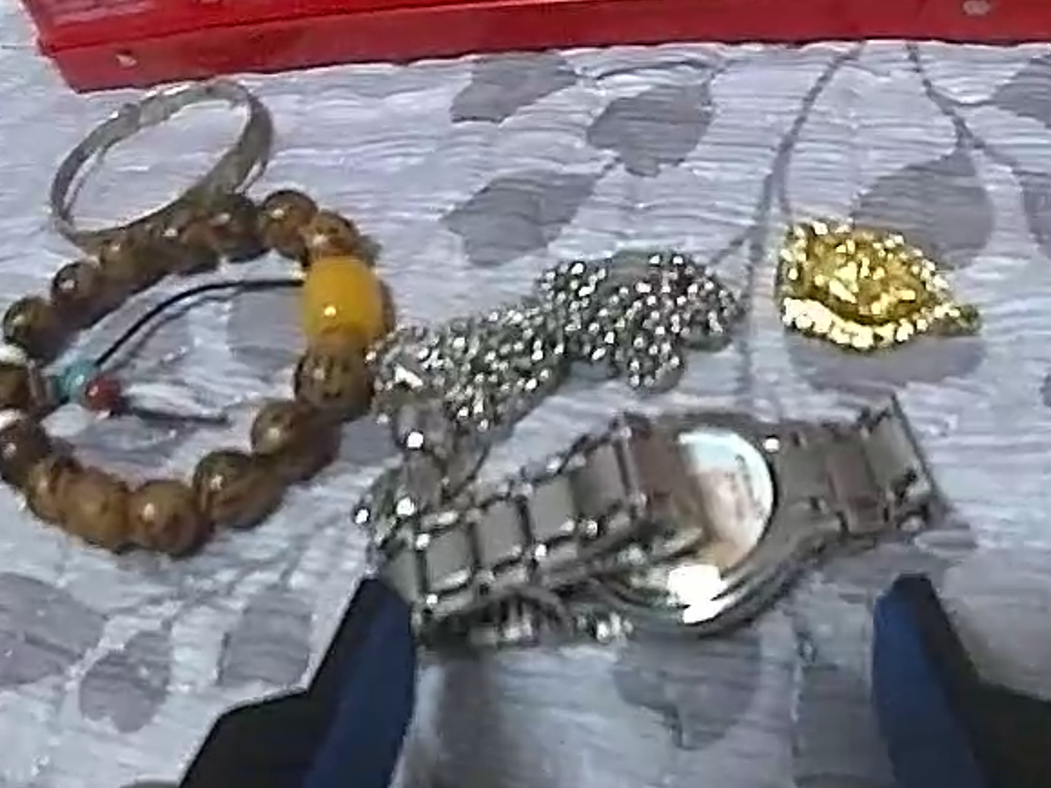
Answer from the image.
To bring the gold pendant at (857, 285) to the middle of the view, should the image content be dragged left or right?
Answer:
left
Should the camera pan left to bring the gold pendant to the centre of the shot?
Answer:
no
